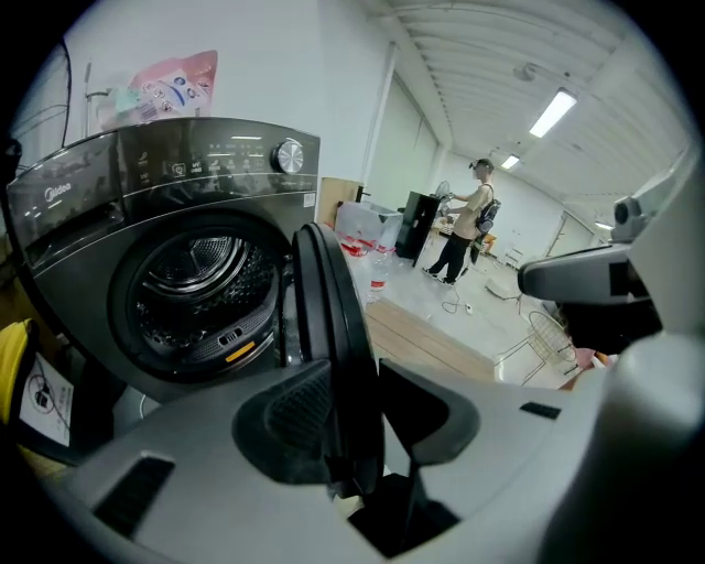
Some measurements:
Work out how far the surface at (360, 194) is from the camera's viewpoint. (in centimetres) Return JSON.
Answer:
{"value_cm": 161.4}
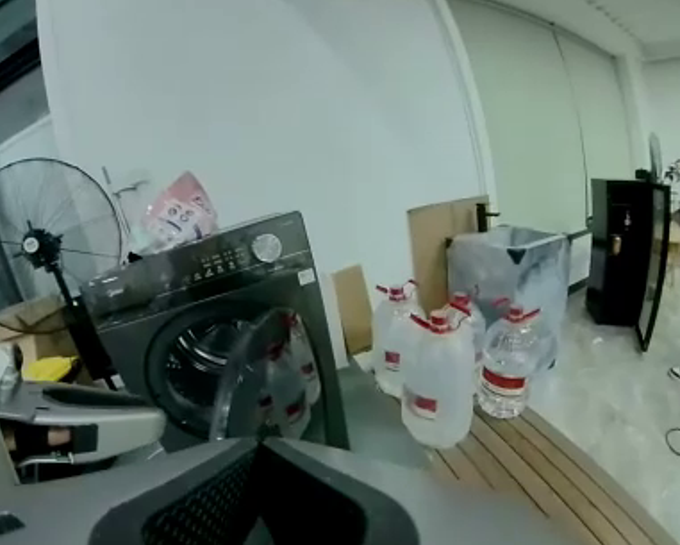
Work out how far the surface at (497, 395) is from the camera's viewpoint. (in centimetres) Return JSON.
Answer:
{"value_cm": 110.5}
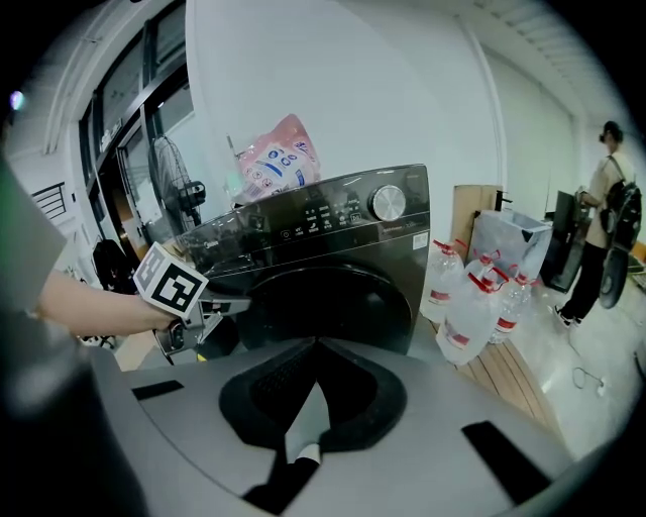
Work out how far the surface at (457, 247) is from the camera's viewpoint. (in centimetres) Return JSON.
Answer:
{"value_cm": 74.4}
